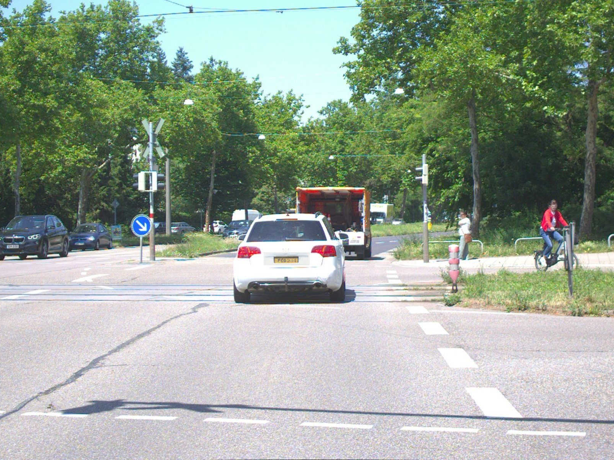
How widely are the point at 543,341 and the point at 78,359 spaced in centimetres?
492

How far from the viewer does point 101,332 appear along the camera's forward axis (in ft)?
51.7

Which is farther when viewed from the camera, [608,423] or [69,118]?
[69,118]

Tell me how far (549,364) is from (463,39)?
107ft

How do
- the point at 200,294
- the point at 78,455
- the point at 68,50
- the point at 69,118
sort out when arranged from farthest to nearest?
1. the point at 69,118
2. the point at 68,50
3. the point at 200,294
4. the point at 78,455

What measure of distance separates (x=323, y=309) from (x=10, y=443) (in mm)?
10841

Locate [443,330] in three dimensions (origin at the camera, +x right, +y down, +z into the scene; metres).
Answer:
(1.59, 1.17, 15.31)

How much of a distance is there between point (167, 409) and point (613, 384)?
3.68m

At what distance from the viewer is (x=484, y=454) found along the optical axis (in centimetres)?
799

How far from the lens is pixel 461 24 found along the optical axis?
5184 cm

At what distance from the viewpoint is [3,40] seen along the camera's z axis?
193 feet

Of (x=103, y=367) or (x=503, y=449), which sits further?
(x=103, y=367)

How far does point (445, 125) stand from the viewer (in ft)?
197

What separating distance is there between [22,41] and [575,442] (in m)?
62.0

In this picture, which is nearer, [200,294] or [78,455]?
[78,455]

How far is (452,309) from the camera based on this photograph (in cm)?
1881

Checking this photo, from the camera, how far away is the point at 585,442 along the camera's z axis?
8242 mm

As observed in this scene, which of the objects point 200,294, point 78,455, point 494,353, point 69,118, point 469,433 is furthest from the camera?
point 69,118

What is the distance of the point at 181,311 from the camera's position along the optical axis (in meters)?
19.3

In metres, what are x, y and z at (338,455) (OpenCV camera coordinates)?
(0.19, 1.36, 7.96)

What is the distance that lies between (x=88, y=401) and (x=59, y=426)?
110cm

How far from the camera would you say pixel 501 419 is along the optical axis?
9207mm

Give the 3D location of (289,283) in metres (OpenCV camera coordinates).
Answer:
(-0.27, 0.80, 19.56)
